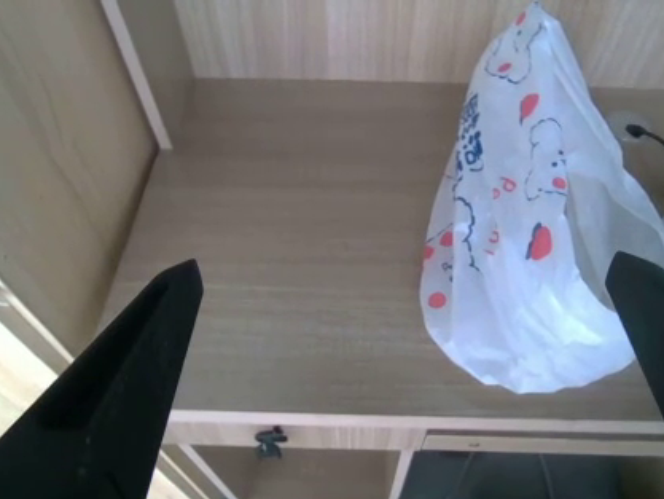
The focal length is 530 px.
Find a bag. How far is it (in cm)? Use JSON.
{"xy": [542, 208], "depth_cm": 40.7}
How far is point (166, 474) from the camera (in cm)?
79.2
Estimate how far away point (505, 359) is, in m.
0.437
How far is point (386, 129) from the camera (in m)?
0.664
